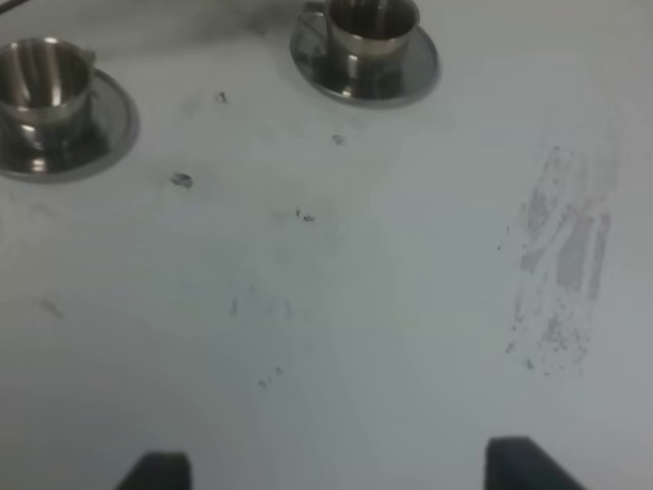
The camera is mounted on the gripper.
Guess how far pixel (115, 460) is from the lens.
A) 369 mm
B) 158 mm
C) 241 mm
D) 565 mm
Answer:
A
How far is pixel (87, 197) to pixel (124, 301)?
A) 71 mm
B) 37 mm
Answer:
A
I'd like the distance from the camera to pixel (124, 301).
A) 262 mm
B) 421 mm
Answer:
B
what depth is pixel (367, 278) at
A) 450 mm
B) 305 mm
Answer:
A
